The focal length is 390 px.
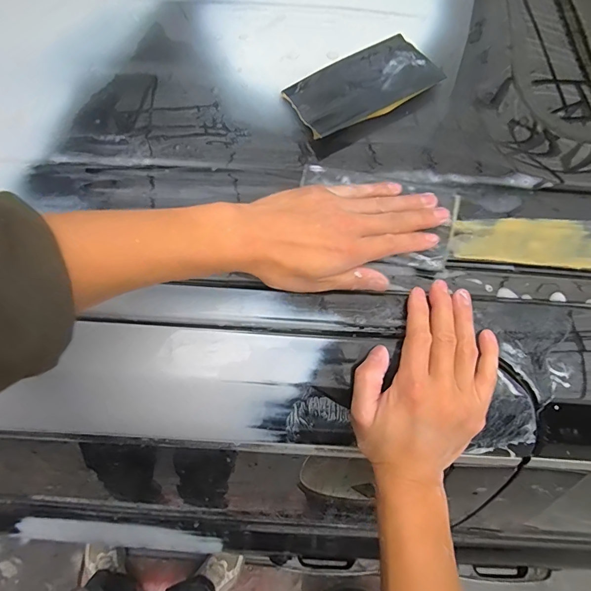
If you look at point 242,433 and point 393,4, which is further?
point 393,4

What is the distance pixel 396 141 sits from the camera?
372 mm

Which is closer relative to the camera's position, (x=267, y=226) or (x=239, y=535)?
(x=267, y=226)

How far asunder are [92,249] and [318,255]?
15.7 cm

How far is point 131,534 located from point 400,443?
2.449 feet

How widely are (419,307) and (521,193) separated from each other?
0.151 meters

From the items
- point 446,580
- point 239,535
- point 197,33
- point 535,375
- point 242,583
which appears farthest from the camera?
point 242,583

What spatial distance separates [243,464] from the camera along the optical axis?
0.701 metres

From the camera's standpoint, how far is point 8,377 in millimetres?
238

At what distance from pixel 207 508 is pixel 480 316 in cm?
61.6

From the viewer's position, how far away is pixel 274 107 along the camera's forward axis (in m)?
0.372

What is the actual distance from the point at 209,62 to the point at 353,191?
201 millimetres

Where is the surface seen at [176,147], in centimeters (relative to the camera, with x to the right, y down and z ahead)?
(-11.2, -13.9, 36.6)

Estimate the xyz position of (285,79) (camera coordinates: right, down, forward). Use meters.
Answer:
(-0.010, -0.211, 0.379)

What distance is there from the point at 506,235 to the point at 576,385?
13.8cm

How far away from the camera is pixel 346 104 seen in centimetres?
36.6

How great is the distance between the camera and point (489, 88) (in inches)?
15.19

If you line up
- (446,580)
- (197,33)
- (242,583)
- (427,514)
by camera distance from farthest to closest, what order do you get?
(242,583)
(197,33)
(427,514)
(446,580)

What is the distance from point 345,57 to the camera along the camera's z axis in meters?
0.386

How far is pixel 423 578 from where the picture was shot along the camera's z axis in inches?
10.31

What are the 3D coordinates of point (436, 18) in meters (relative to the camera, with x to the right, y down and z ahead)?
(0.148, -0.291, 0.408)

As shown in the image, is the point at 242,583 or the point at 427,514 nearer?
the point at 427,514

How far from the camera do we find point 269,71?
0.382 m
